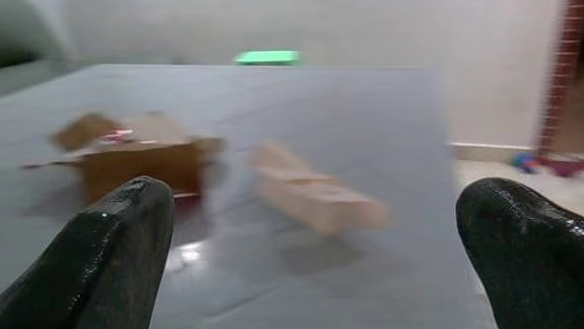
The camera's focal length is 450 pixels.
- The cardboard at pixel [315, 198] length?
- 4.1 in
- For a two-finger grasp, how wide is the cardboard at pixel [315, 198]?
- 1.6 in
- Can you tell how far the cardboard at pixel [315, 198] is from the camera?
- 12.8 in
